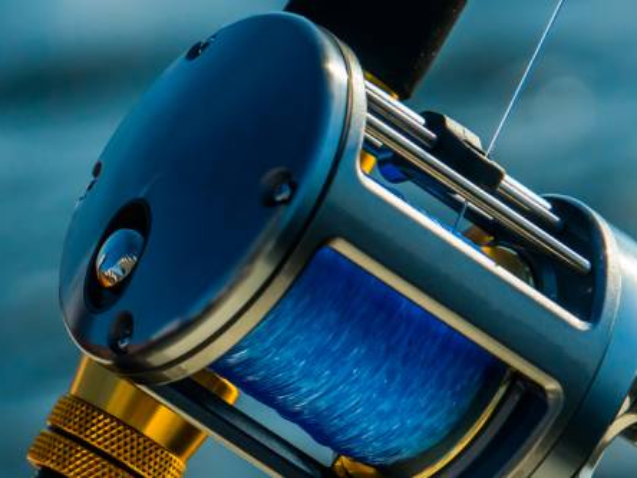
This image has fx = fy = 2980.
From the viewpoint of this photo, the spot at (428, 388) is 54.7 cm away.
From where the picture was taken, the blue line spool at (362, 366) is about 55.2 cm away.
The spot at (215, 300) lies at roughly 51.6 cm from the camera.
The photo places the spot at (322, 221) at a depth of 51.7 cm.
